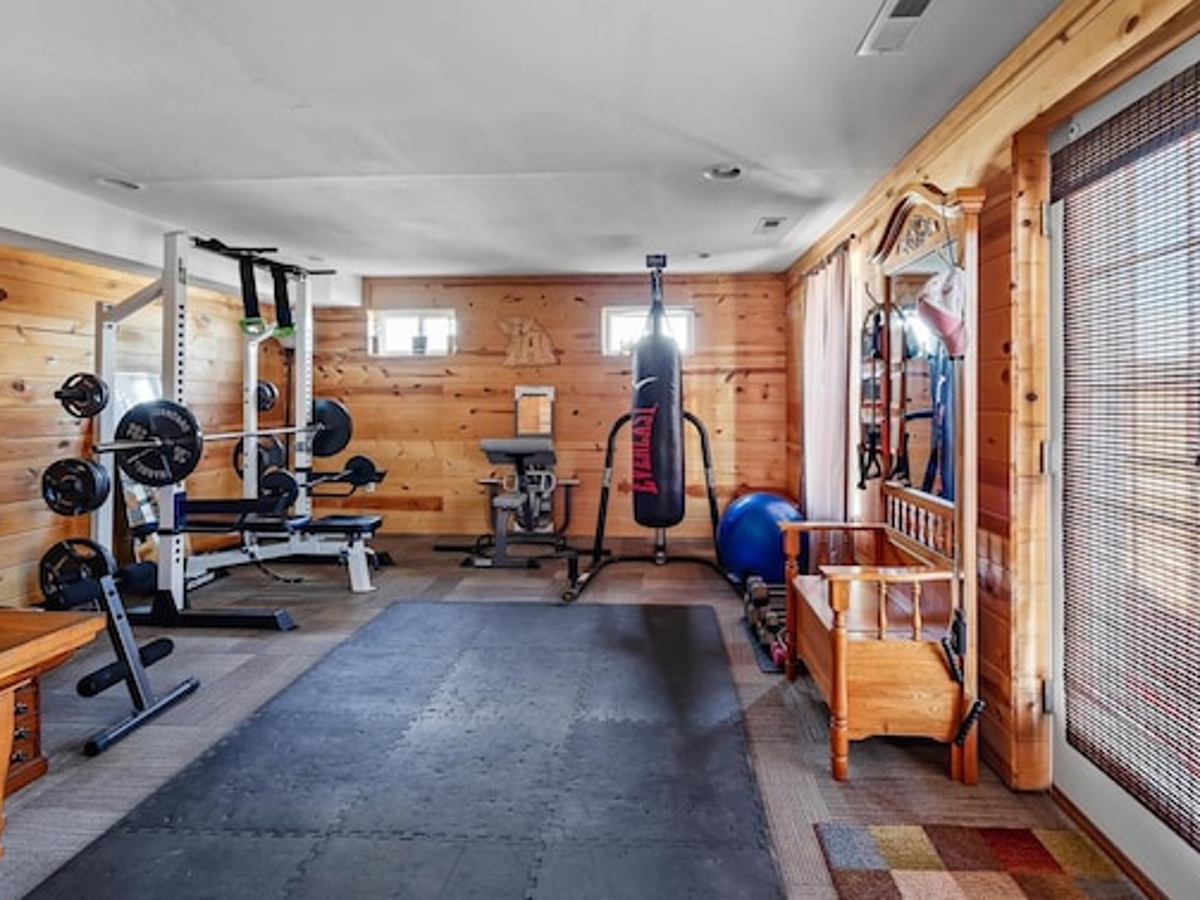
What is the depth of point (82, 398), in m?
3.312
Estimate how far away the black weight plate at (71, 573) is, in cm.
260.4
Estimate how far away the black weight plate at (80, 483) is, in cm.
280.5
